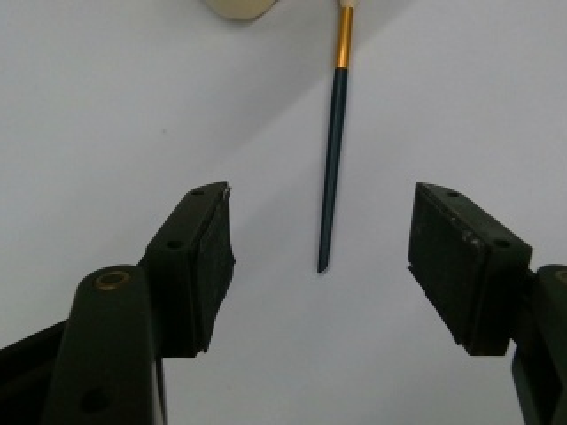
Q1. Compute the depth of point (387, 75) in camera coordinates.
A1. approximately 20.9 centimeters

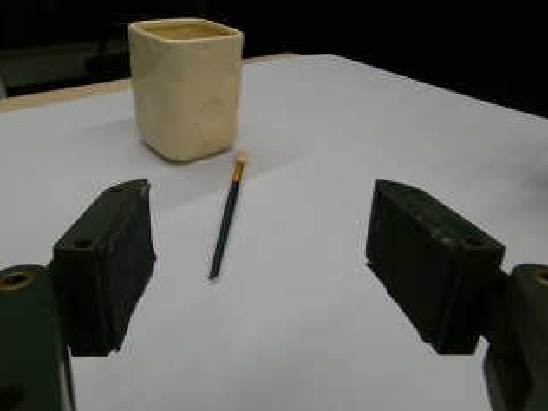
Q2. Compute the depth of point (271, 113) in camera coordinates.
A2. approximately 46.8 centimeters

